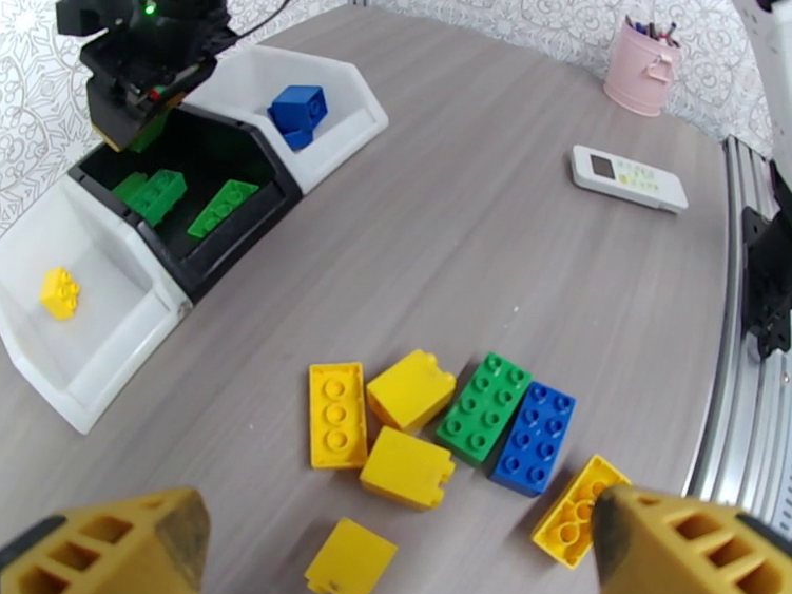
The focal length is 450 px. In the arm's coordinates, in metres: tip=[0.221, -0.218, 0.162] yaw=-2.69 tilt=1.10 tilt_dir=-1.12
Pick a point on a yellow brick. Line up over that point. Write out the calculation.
Yellow brick: pixel (353, 557)
Where the gripper would land: (391, 555)
Error right in the picture ~ -0.018 m
Error up in the picture ~ -0.001 m
Picture right, in the arm's axes = (cos(yaw), sin(yaw)) = (cos(-2.69), sin(-2.69)) = (-0.900, -0.436)
Picture up, in the arm's axes = (-sin(yaw), cos(yaw)) = (0.436, -0.900)
Move = error right * picture right + error up * picture up = -0.018 * (-0.900, -0.436) + (-0.001) * (0.436, -0.900) = (0.016, 0.009) m
Target = tip + move = (0.221, -0.218) + (0.016, 0.009) = (0.237, -0.209) m
Distance to move = sqrt(0.016**2 + 0.009**2) = 0.018 m
Already lined up (within 0.02 m)? 0.018 < 0.02, so yes
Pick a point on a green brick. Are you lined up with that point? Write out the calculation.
Green brick: pixel (474, 424)
Where the gripper would land: (391, 555)
Error right in the picture ~ 0.047 m
Error up in the picture ~ 0.074 m
Picture right, in the arm's axes = (cos(yaw), sin(yaw)) = (cos(-2.69), sin(-2.69)) = (-0.900, -0.436)
Picture up, in the arm's axes = (-sin(yaw), cos(yaw)) = (0.436, -0.900)
Move = error right * picture right + error up * picture up = 0.047 * (-0.900, -0.436) + 0.074 * (0.436, -0.900) = (-0.010, -0.087) m
Target = tip + move = (0.221, -0.218) + (-0.010, -0.087) = (0.211, -0.305) m
Distance to move = sqrt((-0.010)**2 + (-0.087)**2) = 0.088 m
Lined up (within 0.02 m)? 0.088 >= 0.02, so no
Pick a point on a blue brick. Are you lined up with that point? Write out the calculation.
Blue brick: pixel (538, 430)
Where the gripper would land: (391, 555)
Error right in the picture ~ 0.085 m
Error up in the picture ~ 0.068 m
Picture right, in the arm's axes = (cos(yaw), sin(yaw)) = (cos(-2.69), sin(-2.69)) = (-0.900, -0.436)
Picture up, in the arm's axes = (-sin(yaw), cos(yaw)) = (0.436, -0.900)
Move = error right * picture right + error up * picture up = 0.085 * (-0.900, -0.436) + 0.068 * (0.436, -0.900) = (-0.047, -0.098) m
Target = tip + move = (0.221, -0.218) + (-0.047, -0.098) = (0.174, -0.316) m
Distance to move = sqrt((-0.047)**2 + (-0.098)**2) = 0.109 m
Lined up (within 0.02 m)? 0.109 >= 0.02, so no
